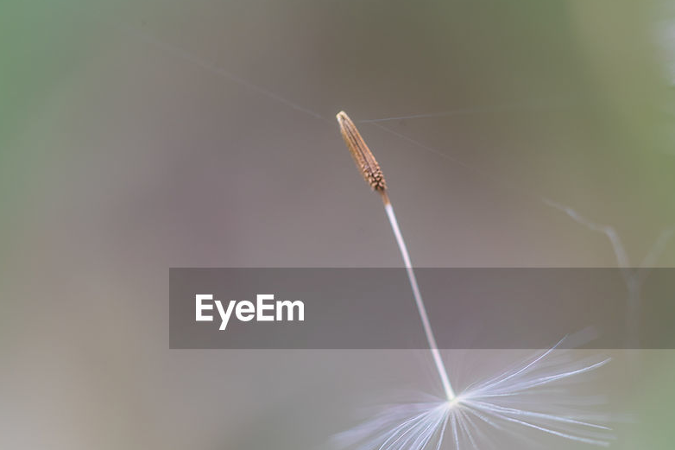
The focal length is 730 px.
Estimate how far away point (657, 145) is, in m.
0.031
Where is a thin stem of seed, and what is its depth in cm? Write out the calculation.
Position in the image: (381, 188)
Edges: (343, 111), (454, 399)
Size in the image = sqrt((454 - 343)^2 + (399 - 111)^2) = 309 px
Physical size: about 1.2 cm
Depth = focal length * physical size / size in the image = 730 * 1.2 / 309 = 2.8 cm
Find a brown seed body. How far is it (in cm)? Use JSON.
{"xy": [362, 155], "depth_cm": 2.9}
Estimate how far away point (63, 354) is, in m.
0.032
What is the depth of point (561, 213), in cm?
3.1
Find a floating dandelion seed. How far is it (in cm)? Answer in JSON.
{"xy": [450, 420], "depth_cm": 2.9}
